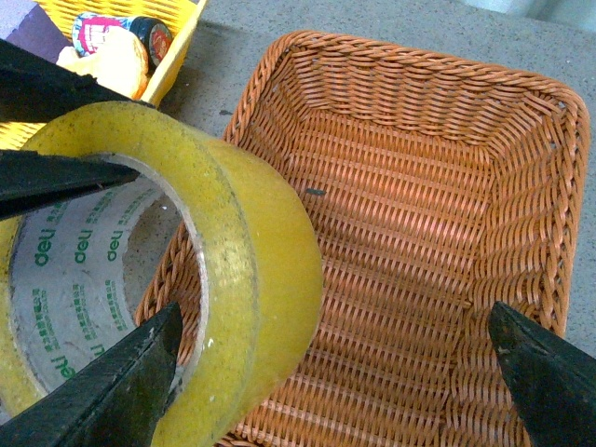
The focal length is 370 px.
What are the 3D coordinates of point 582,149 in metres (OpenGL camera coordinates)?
(0.190, 0.053, -0.246)

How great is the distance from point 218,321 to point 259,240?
0.022 m

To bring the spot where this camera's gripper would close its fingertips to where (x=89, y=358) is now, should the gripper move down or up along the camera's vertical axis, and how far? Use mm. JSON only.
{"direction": "down", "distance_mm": 25}

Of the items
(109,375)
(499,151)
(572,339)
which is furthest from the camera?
(499,151)

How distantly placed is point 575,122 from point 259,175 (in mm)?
253

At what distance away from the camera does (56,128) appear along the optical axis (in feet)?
0.372

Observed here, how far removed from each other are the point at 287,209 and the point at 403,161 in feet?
0.730

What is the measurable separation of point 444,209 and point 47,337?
0.269 meters

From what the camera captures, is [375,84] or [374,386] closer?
[374,386]

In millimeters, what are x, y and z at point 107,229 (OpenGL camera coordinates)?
(-78, -1, -151)

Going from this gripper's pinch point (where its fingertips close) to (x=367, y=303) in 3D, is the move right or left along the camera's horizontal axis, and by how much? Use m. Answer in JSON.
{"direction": "right", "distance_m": 0.043}

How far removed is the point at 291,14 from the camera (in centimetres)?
40.7

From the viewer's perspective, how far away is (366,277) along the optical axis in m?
0.280

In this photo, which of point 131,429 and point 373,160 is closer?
point 131,429

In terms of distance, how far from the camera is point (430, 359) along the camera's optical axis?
25.7cm

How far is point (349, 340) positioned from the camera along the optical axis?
0.869ft

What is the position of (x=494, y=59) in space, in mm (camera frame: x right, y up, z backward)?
(195, 168, -366)

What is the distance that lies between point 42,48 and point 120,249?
303 mm

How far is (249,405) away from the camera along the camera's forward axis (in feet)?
0.317

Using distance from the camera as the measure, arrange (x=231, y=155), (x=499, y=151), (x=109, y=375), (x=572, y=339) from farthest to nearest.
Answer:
(x=499, y=151) → (x=572, y=339) → (x=231, y=155) → (x=109, y=375)

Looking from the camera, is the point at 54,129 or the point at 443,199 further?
the point at 443,199

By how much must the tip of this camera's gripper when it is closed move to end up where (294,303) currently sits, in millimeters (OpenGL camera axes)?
(-9, 1, -6)

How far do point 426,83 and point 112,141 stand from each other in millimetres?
258

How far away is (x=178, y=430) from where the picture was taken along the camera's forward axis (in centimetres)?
9.3

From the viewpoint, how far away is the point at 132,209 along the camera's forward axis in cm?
15.6

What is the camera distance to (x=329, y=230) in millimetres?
295

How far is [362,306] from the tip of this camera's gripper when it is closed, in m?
0.180
